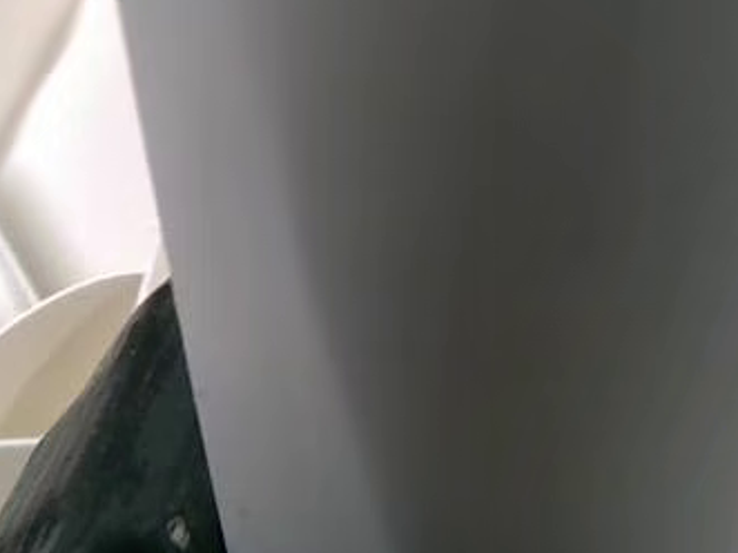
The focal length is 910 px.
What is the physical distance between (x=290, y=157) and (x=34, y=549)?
0.030m

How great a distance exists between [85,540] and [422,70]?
3.6 cm

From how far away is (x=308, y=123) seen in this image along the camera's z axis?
5.4 centimetres

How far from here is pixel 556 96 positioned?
1.97 inches

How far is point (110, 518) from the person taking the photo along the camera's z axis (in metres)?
0.060

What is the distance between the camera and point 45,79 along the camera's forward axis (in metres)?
0.278

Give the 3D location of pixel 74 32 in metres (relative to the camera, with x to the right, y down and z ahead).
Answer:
(-0.101, -0.084, 0.303)

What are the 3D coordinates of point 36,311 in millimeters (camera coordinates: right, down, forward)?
(-62, 6, 170)

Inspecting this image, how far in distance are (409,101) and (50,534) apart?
0.036 meters

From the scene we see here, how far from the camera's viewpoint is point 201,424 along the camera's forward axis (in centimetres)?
6.4

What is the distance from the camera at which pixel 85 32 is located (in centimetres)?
30.3

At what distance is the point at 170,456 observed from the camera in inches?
2.47

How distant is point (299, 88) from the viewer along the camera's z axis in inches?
2.07

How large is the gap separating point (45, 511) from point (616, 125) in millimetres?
44

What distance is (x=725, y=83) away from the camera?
0.160 feet

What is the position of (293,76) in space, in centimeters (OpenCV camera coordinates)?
(-0.4, -1.2, 5.2)
